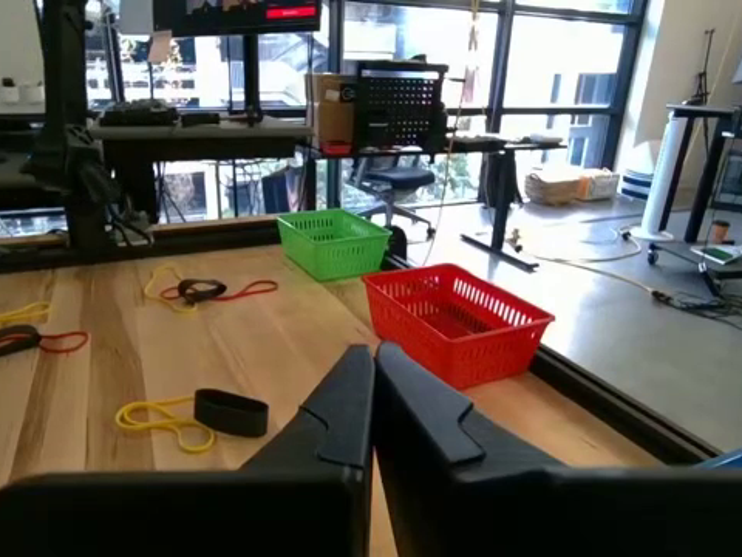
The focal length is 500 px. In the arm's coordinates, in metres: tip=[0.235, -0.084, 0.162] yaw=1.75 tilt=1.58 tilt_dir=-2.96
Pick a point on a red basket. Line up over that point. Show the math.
Red basket: pixel (452, 314)
Spot straight below the gripper: below the image
Gap right in the image: about 0.121 m
Gap up in the image: about 0.386 m
Image right, in the arm's axes = (cos(yaw), sin(yaw)) = (cos(1.75), sin(1.75)) = (-0.178, 0.984)
Image up, in the arm's axes = (-sin(yaw), cos(yaw)) = (-0.984, -0.178)
Move = gap right * image right + gap up * image up = 0.121 * (-0.178, 0.984) + 0.386 * (-0.984, -0.178) = (-0.401, 0.050) m
Target = tip + move = (0.235, -0.084) + (-0.401, 0.050) = (-0.166, -0.034) m
Distance to move = sqrt((-0.401)^2 + 0.050^2) = 0.404 m
Lined up before moving (within 0.02 m)? 0.404 >= 0.02, so no
